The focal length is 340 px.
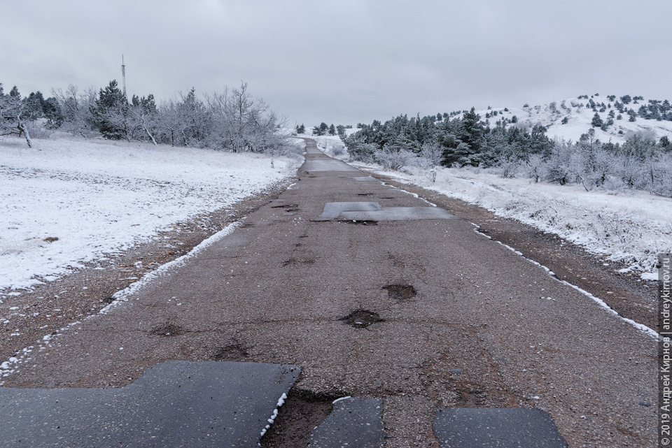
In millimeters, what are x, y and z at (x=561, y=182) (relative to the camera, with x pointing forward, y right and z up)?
(32031, 21482, 3930)

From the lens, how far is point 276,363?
298 centimetres

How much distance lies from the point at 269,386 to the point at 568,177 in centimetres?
3666

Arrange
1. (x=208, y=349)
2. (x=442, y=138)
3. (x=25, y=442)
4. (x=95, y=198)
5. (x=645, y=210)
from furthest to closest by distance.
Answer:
(x=442, y=138) → (x=645, y=210) → (x=95, y=198) → (x=208, y=349) → (x=25, y=442)

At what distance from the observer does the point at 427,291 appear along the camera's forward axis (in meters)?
4.53

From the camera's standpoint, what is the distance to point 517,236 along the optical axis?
7699mm

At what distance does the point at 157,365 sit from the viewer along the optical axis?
9.78ft

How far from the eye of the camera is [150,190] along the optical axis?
1299 centimetres

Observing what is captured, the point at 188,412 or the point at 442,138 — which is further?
the point at 442,138

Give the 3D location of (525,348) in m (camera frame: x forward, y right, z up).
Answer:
(3.18, 1.79, -1.18)

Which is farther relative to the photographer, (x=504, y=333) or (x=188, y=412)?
(x=504, y=333)

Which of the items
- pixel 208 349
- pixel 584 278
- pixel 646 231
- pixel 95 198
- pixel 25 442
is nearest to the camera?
pixel 25 442

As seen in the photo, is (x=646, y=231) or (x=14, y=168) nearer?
(x=646, y=231)

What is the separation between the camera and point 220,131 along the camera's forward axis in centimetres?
4584

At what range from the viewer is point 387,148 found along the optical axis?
4575 cm

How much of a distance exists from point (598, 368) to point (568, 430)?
963mm

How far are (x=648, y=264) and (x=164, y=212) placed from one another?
35.1 ft

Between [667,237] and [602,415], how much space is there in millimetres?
6519

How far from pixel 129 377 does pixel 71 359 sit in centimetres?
73

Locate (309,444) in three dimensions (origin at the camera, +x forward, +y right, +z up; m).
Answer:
(2.15, -0.17, -1.41)

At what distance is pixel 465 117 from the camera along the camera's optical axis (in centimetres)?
4266

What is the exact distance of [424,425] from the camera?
2256 millimetres

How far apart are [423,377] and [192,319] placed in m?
2.60
